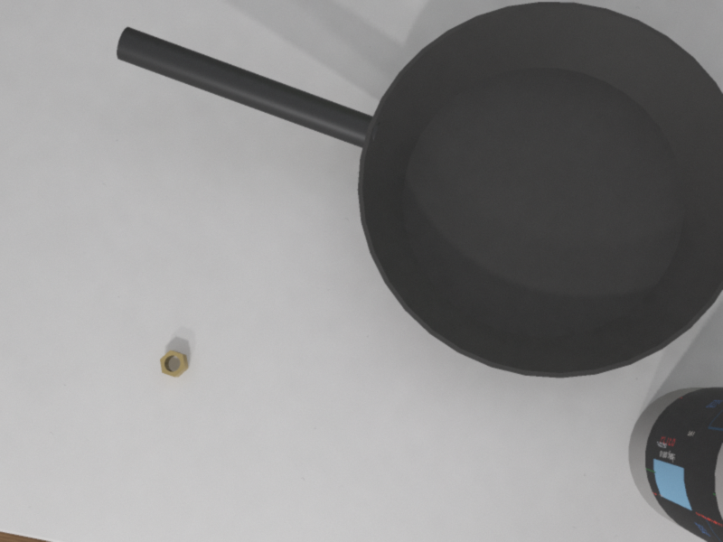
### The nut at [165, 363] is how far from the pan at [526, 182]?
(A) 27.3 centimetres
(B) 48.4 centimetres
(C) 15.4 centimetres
A

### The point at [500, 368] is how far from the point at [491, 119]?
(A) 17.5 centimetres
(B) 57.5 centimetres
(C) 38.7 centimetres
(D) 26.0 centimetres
A

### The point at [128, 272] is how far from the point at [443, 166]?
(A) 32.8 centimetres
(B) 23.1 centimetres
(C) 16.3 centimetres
B

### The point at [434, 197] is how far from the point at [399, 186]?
2.5 centimetres

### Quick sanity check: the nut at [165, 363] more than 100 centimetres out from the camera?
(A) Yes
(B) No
B

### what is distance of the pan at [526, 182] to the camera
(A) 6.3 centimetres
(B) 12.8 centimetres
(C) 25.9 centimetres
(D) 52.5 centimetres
D

